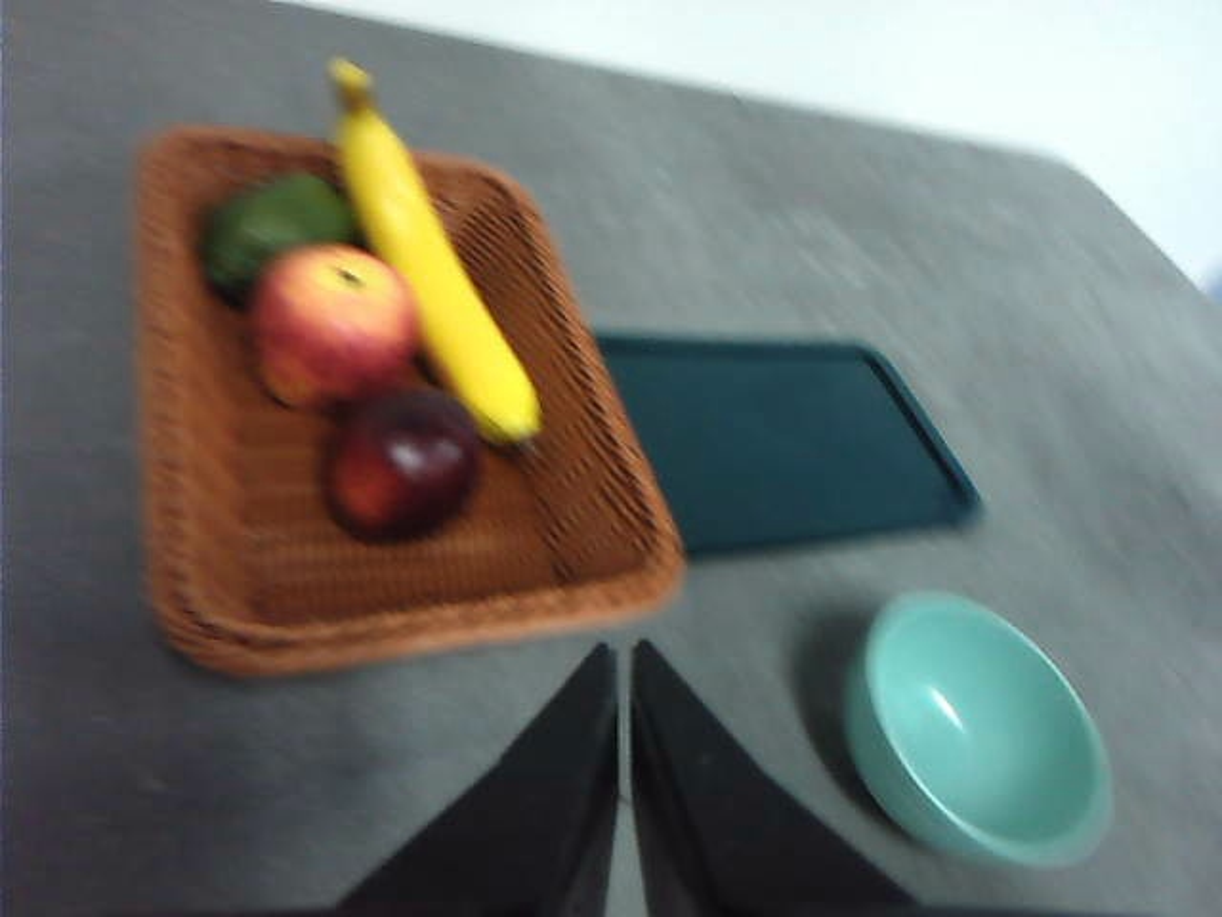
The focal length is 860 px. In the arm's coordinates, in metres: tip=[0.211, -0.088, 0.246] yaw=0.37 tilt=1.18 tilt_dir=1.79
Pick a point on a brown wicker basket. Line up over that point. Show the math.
Brown wicker basket: pixel (212, 480)
Where the gripper would land: below the picture
Gap right in the picture: about -0.107 m
Gap up in the picture: about 0.167 m
Picture right, in the arm's axes = (cos(yaw), sin(yaw)) = (cos(0.37), sin(0.37)) = (0.932, 0.362)
Picture up, in the arm's axes = (-sin(yaw), cos(yaw)) = (-0.362, 0.932)
Move = gap right * picture right + gap up * picture up = -0.107 * (0.932, 0.362) + 0.167 * (-0.362, 0.932) = (-0.160, 0.117) m
New position = tip + move = (0.211, -0.088) + (-0.160, 0.117) = (0.051, 0.029) m
Distance to move = sqrt((-0.160)^2 + 0.117^2) = 0.198 m
Lined up before moving (within 0.02 m)? 0.198 >= 0.02, so no
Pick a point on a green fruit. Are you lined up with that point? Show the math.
Green fruit: pixel (273, 228)
Where the gripper would land: below the picture
Gap right in the picture: about -0.120 m
Gap up in the picture: about 0.291 m
Picture right, in the arm's axes = (cos(yaw), sin(yaw)) = (cos(0.37), sin(0.37)) = (0.932, 0.362)
Picture up, in the arm's axes = (-sin(yaw), cos(yaw)) = (-0.362, 0.932)
Move = gap right * picture right + gap up * picture up = -0.120 * (0.932, 0.362) + 0.291 * (-0.362, 0.932) = (-0.217, 0.228) m
New position = tip + move = (0.211, -0.088) + (-0.217, 0.228) = (-0.006, 0.140) m
Distance to move = sqrt((-0.217)^2 + 0.228^2) = 0.315 m
Lined up (within 0.02 m)? 0.315 >= 0.02, so no
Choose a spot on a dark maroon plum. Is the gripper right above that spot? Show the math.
Dark maroon plum: pixel (403, 461)
Where the gripper would land: below the picture
Gap right in the picture: about -0.040 m
Gap up in the picture: about 0.174 m
Picture right, in the arm's axes = (cos(yaw), sin(yaw)) = (cos(0.37), sin(0.37)) = (0.932, 0.362)
Picture up, in the arm's axes = (-sin(yaw), cos(yaw)) = (-0.362, 0.932)
Move = gap right * picture right + gap up * picture up = -0.040 * (0.932, 0.362) + 0.174 * (-0.362, 0.932) = (-0.100, 0.148) m
New position = tip + move = (0.211, -0.088) + (-0.100, 0.148) = (0.111, 0.060) m
Distance to move = sqrt((-0.100)^2 + 0.148^2) = 0.179 m
Lined up (within 0.02 m)? 0.179 >= 0.02, so no
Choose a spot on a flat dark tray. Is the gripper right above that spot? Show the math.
Flat dark tray: pixel (783, 440)
Where the gripper would land: below the picture
Gap right in the picture: about 0.177 m
Gap up in the picture: about 0.323 m
Picture right, in the arm's axes = (cos(yaw), sin(yaw)) = (cos(0.37), sin(0.37)) = (0.932, 0.362)
Picture up, in the arm's axes = (-sin(yaw), cos(yaw)) = (-0.362, 0.932)
Move = gap right * picture right + gap up * picture up = 0.177 * (0.932, 0.362) + 0.323 * (-0.362, 0.932) = (0.048, 0.365) m
New position = tip + move = (0.211, -0.088) + (0.048, 0.365) = (0.259, 0.277) m
Distance to move = sqrt(0.048^2 + 0.365^2) = 0.368 m
Lined up (within 0.02 m)? 0.368 >= 0.02, so no
